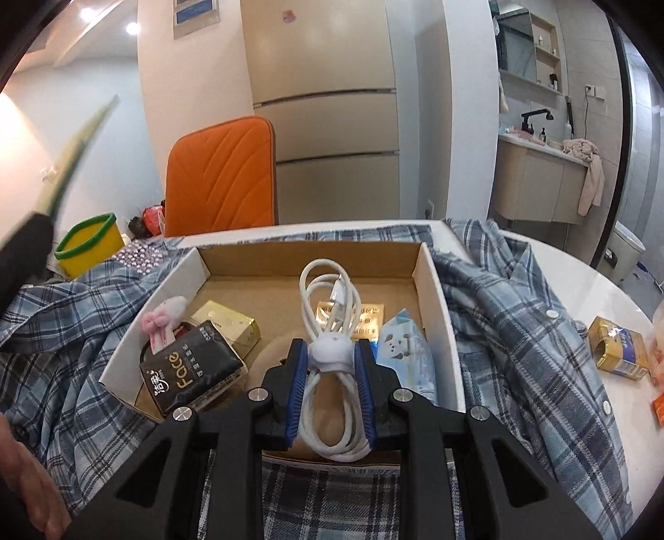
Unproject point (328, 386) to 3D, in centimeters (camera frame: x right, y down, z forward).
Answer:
(-0.1, 5.4, 12.2)

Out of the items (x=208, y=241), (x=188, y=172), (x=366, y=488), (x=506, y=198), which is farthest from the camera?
(x=506, y=198)

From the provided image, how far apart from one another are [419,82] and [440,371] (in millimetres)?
1474

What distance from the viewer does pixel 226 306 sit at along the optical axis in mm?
236

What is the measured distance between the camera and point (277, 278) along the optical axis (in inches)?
10.28

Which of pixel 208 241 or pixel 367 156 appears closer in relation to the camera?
pixel 208 241

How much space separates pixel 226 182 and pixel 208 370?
0.379 m

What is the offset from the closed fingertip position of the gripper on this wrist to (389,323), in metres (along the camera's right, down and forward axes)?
(0.035, -0.010, 0.023)

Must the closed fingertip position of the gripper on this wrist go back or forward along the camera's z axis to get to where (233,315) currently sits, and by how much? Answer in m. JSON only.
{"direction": "forward", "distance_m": 0.064}

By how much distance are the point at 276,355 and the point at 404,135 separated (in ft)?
4.862

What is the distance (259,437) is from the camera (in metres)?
0.063

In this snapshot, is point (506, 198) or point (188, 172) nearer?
point (188, 172)

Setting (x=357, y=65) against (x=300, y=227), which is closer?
(x=300, y=227)

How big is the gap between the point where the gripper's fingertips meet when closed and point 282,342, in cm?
4.4

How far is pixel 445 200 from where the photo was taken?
3.477ft

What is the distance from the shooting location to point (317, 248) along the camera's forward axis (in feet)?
0.783

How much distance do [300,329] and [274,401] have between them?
0.116 metres

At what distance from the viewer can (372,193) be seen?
0.952m

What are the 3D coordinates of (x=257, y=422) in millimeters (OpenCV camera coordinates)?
(-23, 44, 67)

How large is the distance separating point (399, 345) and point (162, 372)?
14.5cm

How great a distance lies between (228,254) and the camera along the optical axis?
0.839 ft

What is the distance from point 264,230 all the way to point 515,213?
1.280 meters

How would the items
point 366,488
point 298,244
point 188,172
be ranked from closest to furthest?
point 366,488 → point 298,244 → point 188,172

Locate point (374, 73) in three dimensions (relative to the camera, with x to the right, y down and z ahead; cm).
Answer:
(15.1, -71.7, 66.3)

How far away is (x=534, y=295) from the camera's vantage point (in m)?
0.187

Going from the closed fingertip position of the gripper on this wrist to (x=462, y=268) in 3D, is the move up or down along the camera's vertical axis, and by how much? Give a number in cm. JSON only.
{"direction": "up", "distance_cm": 4.6}

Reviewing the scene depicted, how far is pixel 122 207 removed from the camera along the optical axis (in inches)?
81.99
